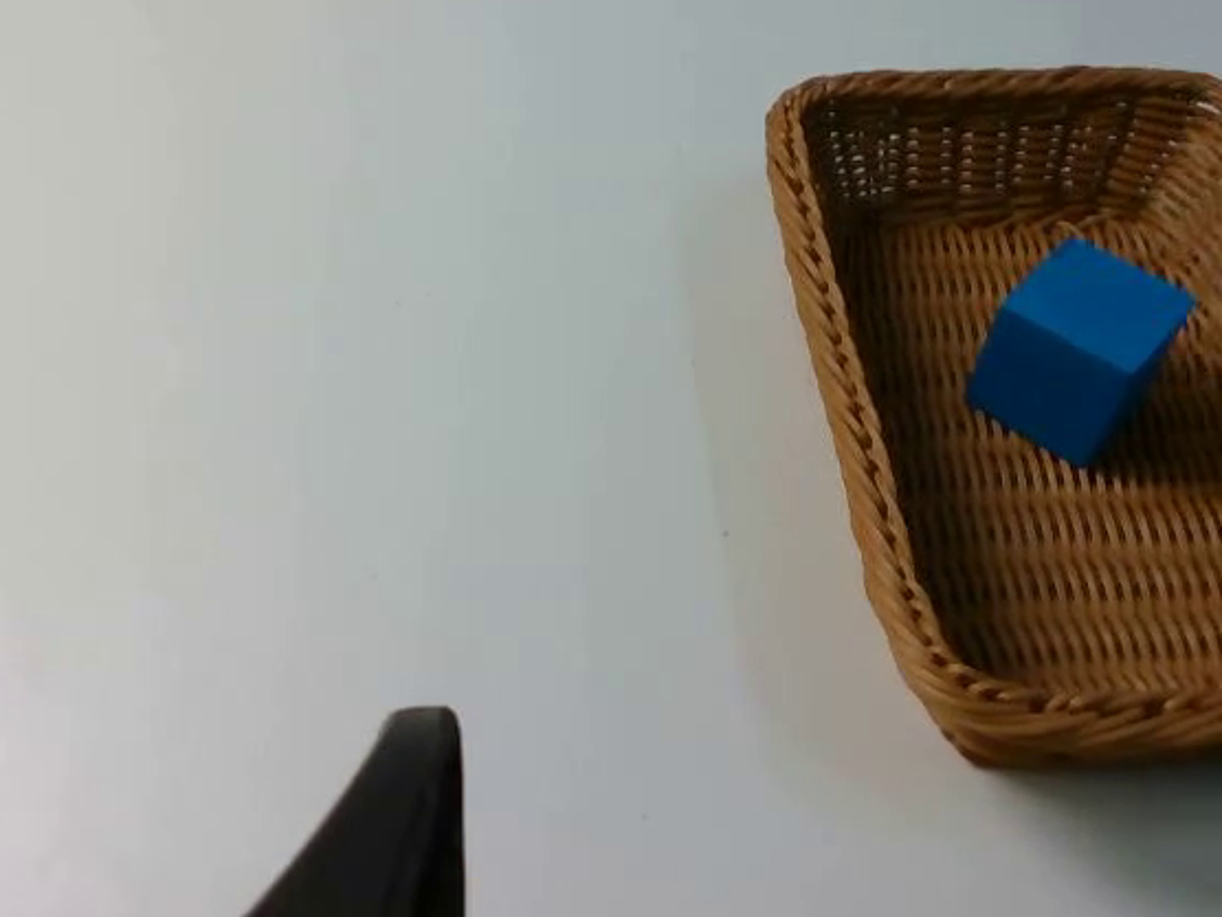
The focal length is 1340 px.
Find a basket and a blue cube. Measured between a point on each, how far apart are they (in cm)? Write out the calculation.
Basket: at (836, 368), depth ≈ 45.7 cm
Blue cube: at (1078, 346), depth ≈ 46.1 cm
Gap in the image plane ≈ 8.2 cm
Depth gap = 46.1 - 45.7 = 0.4 cm
Total distance = √(gap in the image plane² + depth gap²) = √(8.2² + 0.4²) = 8.2 cm
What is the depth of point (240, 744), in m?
0.440
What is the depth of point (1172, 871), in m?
0.408
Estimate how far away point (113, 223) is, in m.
0.606
